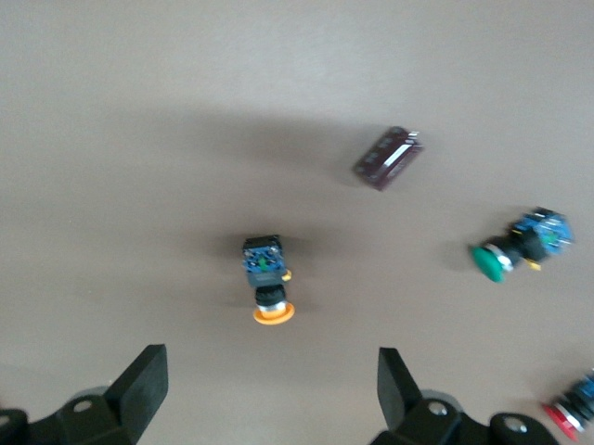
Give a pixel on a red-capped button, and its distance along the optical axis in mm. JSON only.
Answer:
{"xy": [574, 408], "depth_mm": 395}

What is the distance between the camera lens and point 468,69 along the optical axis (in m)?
0.299

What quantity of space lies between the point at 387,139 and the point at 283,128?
8.9 centimetres

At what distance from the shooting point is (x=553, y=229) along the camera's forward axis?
318 millimetres

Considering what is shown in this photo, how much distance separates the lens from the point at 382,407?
13.9cm

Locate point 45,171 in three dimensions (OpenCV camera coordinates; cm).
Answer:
(-23.2, -4.7, 32.4)

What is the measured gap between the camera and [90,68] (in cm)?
29.6

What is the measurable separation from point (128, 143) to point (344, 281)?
24.0 centimetres

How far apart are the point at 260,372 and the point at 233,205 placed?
194 mm

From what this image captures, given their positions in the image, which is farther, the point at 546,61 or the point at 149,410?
the point at 546,61

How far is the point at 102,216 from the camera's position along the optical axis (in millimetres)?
338

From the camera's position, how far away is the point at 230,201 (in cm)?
33.5

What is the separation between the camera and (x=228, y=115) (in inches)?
12.18

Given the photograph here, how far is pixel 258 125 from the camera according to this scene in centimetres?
31.2

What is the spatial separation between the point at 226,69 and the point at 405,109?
15.5 cm

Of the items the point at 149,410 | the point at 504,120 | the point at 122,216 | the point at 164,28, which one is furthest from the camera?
the point at 122,216

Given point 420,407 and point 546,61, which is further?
point 546,61

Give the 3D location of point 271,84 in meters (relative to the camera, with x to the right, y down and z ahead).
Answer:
(-0.024, -0.117, 0.302)
